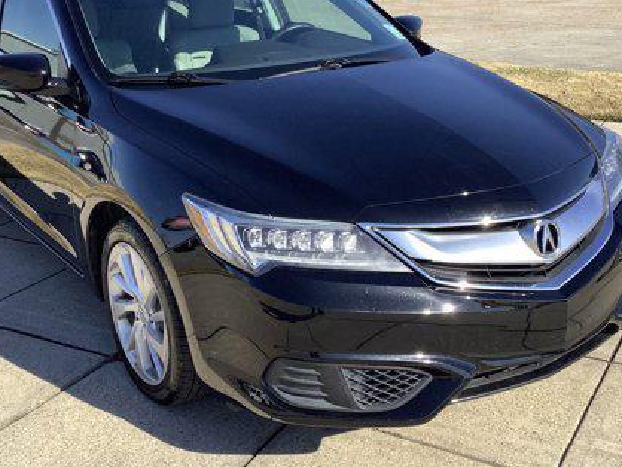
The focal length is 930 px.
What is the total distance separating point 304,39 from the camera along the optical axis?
4.33 meters

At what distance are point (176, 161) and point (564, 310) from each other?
1.36 m

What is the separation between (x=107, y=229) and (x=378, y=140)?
45.0 inches

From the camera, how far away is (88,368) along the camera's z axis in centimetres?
388

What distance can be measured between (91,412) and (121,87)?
4.18 ft

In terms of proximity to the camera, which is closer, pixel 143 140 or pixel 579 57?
pixel 143 140

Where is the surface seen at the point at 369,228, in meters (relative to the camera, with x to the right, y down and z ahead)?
(0.18, -0.02, 2.81)

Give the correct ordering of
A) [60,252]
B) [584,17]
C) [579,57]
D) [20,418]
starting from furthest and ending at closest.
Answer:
1. [584,17]
2. [579,57]
3. [60,252]
4. [20,418]

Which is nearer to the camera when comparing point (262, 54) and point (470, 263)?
point (470, 263)

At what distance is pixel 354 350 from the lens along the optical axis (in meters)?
2.80

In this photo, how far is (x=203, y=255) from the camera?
116 inches

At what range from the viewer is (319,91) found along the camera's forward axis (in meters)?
3.63

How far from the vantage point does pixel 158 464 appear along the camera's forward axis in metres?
3.22

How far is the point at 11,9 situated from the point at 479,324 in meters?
3.03

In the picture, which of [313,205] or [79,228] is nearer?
[313,205]

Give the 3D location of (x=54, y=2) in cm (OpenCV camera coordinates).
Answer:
(-114, -102, 405)

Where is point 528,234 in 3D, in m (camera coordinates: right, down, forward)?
(0.68, 0.00, 2.90)

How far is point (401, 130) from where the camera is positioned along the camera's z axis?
3298 millimetres

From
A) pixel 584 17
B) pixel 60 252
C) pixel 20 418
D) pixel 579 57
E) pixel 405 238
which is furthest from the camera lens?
pixel 584 17

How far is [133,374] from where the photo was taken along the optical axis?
365 cm

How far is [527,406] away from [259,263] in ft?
4.28

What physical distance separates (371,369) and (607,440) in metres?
1.02

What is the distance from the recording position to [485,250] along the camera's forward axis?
284 centimetres
